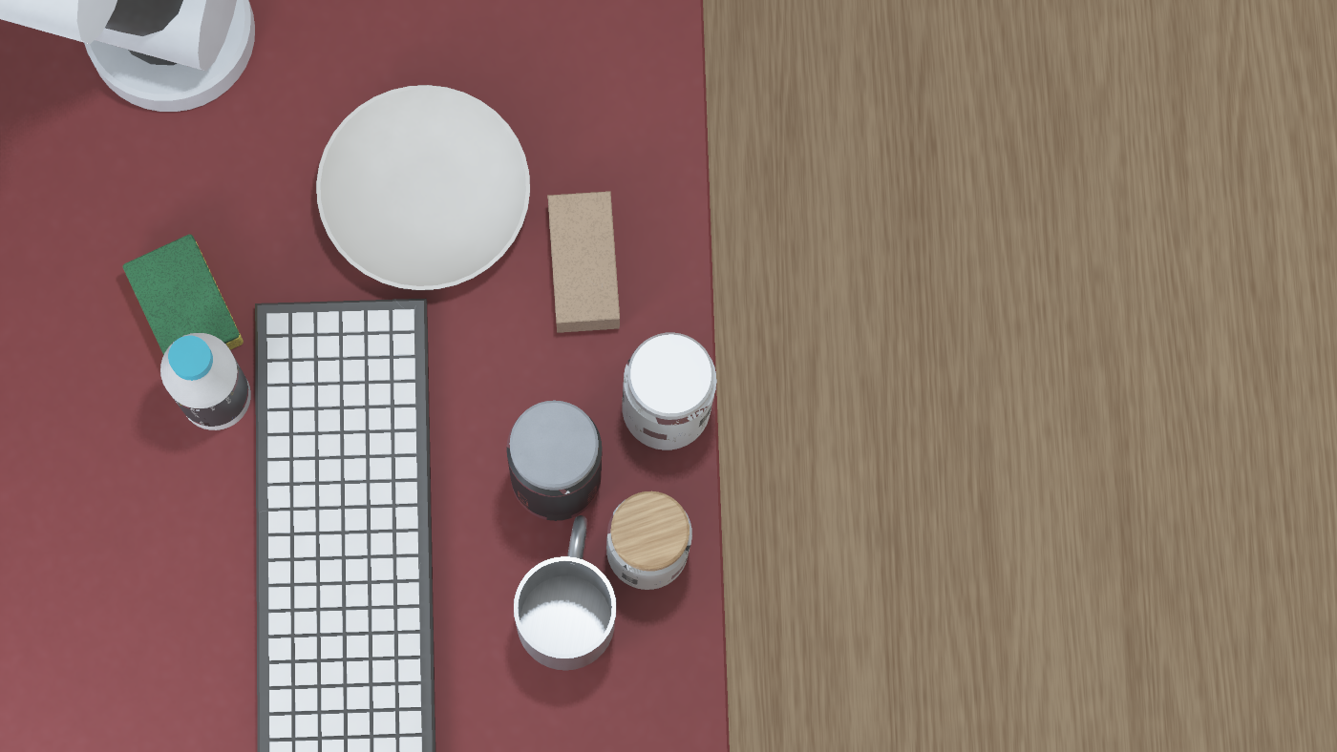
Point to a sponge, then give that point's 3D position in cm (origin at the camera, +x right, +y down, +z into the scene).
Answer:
(180, 294), at (-36.7, -6.1, 201.8)

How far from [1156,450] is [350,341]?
1203mm

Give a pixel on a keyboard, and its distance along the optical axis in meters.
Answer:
(344, 528), 2.000 meters

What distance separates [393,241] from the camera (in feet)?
6.75

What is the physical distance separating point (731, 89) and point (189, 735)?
126.4 centimetres

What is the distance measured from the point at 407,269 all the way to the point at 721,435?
0.93 meters

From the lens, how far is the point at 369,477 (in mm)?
2009

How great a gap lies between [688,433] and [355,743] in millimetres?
334

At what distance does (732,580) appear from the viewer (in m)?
2.90

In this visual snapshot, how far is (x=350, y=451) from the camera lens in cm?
200.9

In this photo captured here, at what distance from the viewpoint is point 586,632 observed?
2.00 metres

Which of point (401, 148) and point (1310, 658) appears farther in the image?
point (1310, 658)

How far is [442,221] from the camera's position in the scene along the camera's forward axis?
81.21 inches

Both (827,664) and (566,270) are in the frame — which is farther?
(827,664)

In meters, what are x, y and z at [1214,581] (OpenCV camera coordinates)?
(0.593, 0.224, 2.910)

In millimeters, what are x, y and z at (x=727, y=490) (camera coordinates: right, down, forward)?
(64, 124, 2916)

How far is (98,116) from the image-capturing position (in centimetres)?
207.6

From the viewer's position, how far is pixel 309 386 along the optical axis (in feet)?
6.62
